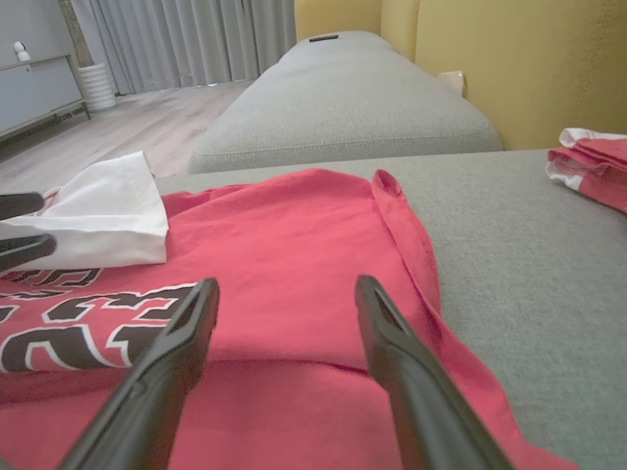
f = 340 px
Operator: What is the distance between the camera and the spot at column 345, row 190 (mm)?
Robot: 261 millimetres
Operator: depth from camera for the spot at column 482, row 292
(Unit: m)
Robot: 0.190 metres
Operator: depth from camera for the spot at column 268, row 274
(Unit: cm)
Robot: 18.2 centimetres
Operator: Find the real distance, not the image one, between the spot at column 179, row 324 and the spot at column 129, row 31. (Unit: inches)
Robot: 169.0 inches
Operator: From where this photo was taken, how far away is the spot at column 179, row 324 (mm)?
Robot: 85 millimetres
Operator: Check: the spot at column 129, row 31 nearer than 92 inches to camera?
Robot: No
